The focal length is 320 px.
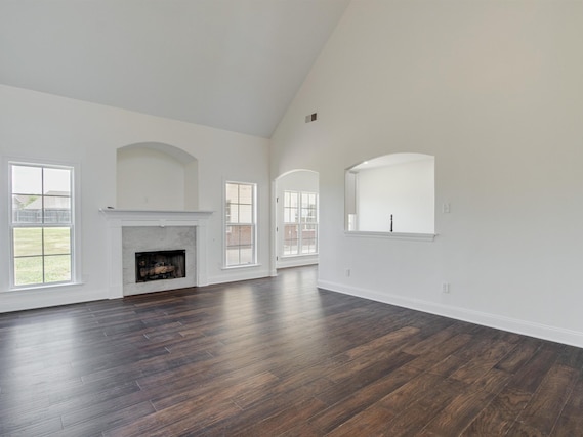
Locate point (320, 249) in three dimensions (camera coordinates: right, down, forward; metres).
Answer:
(0.53, 0.58, 6.12)

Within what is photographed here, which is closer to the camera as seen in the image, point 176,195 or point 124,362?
point 124,362

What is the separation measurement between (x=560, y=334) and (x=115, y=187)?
6.17 meters

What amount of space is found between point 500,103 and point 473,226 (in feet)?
4.83

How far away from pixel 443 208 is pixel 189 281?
14.8 ft

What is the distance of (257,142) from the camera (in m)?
7.02

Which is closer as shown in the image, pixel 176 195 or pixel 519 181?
pixel 519 181

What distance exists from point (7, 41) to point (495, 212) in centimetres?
630

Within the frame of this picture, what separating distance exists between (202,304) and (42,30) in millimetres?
4141

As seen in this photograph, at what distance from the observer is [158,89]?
519cm

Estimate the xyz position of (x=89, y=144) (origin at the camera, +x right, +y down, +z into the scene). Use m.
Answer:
(-3.15, -1.15, 4.93)

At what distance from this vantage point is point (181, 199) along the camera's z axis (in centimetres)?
664

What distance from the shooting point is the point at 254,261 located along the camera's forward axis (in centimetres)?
706

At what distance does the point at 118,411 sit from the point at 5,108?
4.45 meters

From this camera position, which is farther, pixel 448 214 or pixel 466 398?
pixel 448 214

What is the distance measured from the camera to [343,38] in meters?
5.45

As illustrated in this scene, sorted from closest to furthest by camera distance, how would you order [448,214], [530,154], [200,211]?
[530,154], [448,214], [200,211]

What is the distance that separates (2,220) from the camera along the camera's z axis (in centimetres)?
423

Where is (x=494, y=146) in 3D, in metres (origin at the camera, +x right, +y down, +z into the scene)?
(2.40, -0.85, 3.95)

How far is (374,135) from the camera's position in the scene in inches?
203

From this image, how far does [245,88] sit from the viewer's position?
19.2 ft

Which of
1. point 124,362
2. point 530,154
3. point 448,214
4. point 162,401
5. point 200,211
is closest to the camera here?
point 162,401

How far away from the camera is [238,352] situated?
3120mm
